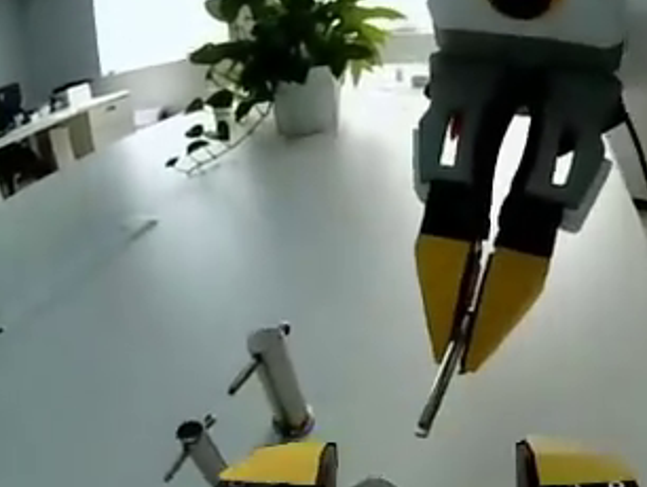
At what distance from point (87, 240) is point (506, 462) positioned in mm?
550

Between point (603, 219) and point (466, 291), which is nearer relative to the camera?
point (466, 291)

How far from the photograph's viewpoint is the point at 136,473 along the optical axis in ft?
0.73

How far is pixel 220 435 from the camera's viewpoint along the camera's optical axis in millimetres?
246

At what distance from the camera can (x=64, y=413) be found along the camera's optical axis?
271 mm

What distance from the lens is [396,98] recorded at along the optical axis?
3.620 ft

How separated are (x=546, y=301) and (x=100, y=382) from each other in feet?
1.13

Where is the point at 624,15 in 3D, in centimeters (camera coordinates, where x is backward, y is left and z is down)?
(-12.2, -10.6, -8.6)

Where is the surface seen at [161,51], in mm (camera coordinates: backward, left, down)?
(-3281, 1387, -1529)

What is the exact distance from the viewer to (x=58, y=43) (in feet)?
12.56

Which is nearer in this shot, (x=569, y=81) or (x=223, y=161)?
(x=569, y=81)

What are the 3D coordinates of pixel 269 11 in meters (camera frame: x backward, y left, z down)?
(-0.761, 0.118, -0.428)

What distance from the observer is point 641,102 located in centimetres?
179.1

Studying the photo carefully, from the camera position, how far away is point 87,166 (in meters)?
0.94

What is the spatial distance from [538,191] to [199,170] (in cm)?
65.6

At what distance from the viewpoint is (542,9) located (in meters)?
0.12

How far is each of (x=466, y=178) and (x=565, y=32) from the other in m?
0.07

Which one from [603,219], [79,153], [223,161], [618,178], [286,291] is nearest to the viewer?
[286,291]

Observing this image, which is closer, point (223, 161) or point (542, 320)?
point (542, 320)

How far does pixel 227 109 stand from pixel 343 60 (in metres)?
0.22

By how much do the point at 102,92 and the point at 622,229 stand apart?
442.1 cm

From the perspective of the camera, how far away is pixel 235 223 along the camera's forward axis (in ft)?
1.69

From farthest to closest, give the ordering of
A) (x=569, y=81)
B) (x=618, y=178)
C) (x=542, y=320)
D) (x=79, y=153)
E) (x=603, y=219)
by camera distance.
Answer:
(x=79, y=153) → (x=618, y=178) → (x=603, y=219) → (x=542, y=320) → (x=569, y=81)
